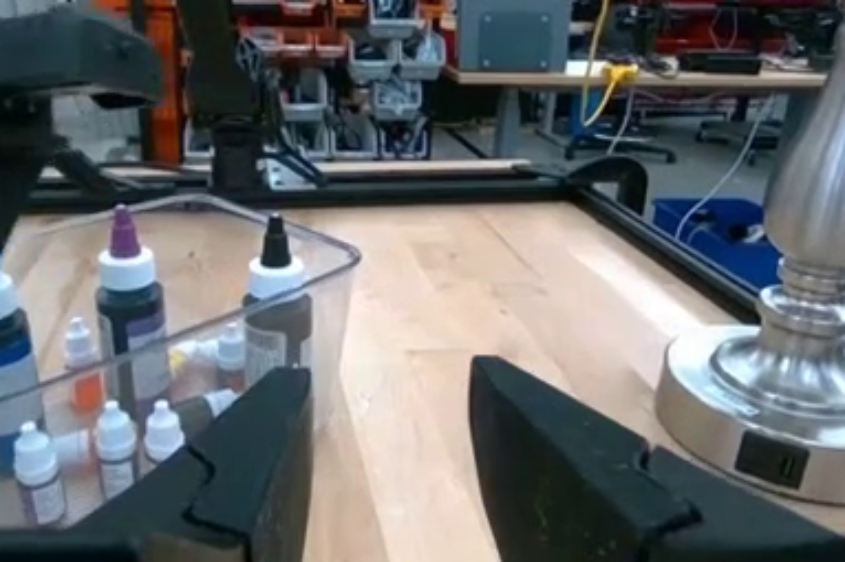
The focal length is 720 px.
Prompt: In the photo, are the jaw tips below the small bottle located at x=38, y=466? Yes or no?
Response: No.

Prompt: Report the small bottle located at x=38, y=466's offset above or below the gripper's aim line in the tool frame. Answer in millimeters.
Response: Down: 102 mm.

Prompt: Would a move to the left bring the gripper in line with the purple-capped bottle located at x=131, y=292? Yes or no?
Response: Yes.

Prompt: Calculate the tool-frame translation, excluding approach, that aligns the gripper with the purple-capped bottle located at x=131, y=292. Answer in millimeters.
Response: Left: 95 mm and down: 68 mm.

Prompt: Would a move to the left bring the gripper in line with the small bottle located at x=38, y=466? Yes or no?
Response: Yes.

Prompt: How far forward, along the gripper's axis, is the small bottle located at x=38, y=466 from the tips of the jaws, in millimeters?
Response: 116 mm.

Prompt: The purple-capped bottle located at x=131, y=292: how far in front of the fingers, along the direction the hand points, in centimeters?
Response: 19.6 cm.

